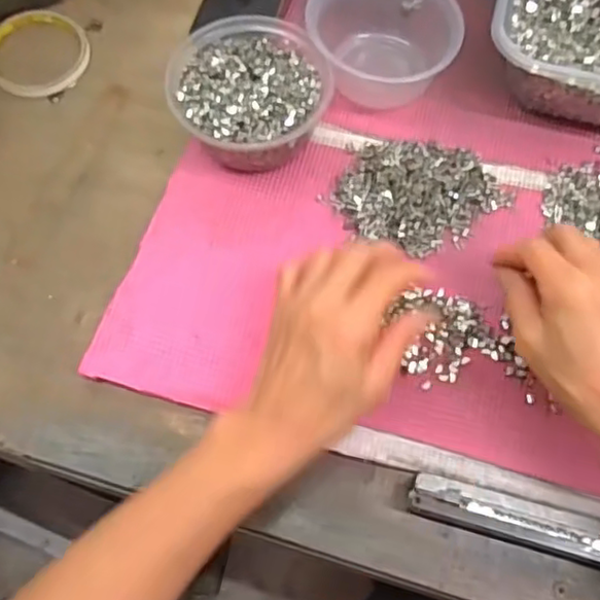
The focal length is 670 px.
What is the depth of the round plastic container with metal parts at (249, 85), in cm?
49.8
